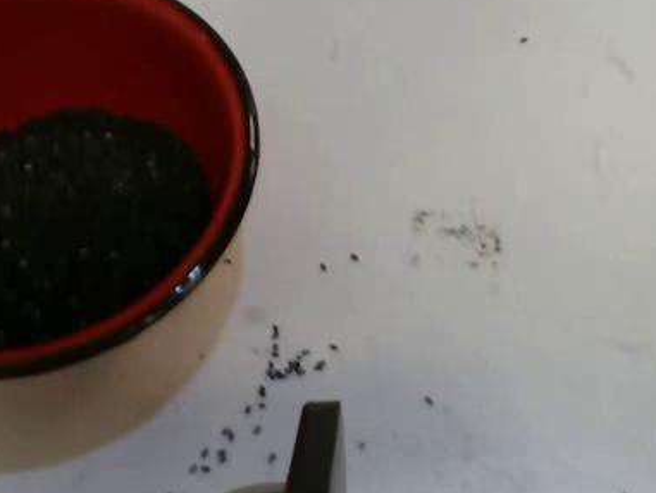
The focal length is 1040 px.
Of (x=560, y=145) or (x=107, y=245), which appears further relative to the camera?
(x=560, y=145)

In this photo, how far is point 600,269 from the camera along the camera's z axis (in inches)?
14.74

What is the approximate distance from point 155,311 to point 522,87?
7.36 inches

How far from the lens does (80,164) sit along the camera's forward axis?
0.367m

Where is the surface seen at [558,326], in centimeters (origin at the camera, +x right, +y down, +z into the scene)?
(8.1, 2.8, 36.5)

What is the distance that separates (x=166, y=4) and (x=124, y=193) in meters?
0.067

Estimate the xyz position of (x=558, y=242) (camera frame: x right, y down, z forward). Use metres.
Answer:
(0.085, -0.002, 0.381)

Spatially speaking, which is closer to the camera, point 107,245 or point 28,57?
point 107,245

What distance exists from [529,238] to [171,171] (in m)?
0.132

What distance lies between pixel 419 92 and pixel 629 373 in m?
0.140

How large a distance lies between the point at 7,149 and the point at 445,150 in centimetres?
16.2

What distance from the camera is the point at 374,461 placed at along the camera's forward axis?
34.5 centimetres

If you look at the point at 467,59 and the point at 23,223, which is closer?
the point at 23,223

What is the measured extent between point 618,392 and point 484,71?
0.472 ft

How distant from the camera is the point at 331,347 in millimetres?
365

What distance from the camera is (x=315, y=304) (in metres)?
0.374

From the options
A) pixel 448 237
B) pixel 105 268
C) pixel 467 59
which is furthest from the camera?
pixel 467 59

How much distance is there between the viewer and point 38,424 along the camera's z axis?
1.171 ft

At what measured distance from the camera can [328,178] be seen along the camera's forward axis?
0.400 meters

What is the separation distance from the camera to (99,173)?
0.366 meters

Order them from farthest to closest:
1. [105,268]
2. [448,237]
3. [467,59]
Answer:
[467,59]
[448,237]
[105,268]

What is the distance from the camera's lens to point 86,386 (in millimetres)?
363

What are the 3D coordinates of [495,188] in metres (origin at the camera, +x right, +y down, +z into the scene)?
(0.064, -0.022, 0.394)
